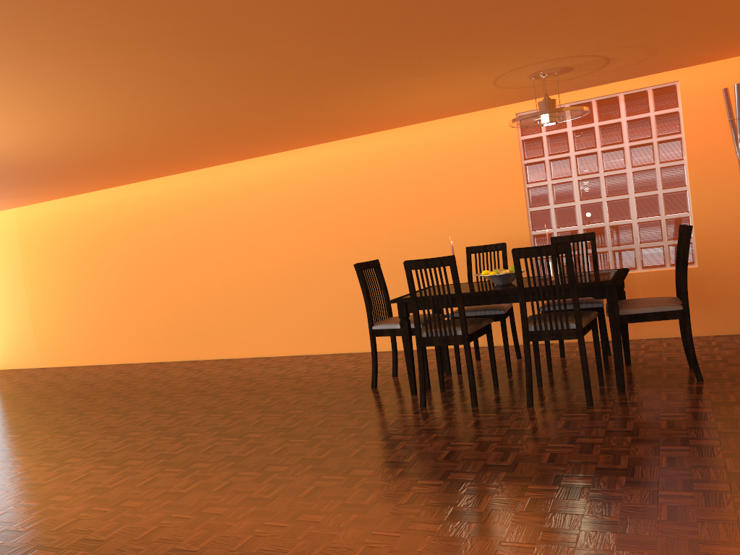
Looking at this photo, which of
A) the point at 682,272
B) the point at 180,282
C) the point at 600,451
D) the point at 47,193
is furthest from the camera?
the point at 180,282

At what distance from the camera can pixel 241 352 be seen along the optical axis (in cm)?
597

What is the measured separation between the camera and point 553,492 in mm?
2182

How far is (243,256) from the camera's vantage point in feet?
19.2

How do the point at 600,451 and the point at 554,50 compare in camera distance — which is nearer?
the point at 600,451

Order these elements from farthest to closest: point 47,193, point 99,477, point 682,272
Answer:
point 47,193, point 682,272, point 99,477

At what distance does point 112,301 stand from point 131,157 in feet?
8.58

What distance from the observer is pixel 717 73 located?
414cm

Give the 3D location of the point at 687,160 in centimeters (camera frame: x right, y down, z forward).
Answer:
(211, -78, 427)

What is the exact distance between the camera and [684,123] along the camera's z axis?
13.9 feet

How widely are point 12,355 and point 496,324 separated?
5627mm

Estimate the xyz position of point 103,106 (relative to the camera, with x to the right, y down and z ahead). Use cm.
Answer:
(-125, -80, 301)

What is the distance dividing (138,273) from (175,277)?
479mm

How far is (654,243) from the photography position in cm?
443

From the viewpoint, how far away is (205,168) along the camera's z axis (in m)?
5.92

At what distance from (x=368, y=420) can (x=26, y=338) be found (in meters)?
5.44

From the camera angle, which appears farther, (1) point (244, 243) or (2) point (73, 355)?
(2) point (73, 355)

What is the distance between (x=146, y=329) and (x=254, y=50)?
4.57 meters

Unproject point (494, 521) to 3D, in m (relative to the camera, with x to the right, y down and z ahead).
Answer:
(0.39, 0.77, 2.03)

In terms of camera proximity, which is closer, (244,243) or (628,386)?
(628,386)

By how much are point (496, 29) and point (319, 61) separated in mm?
747

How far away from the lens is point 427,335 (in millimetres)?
3447

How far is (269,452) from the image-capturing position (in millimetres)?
3024
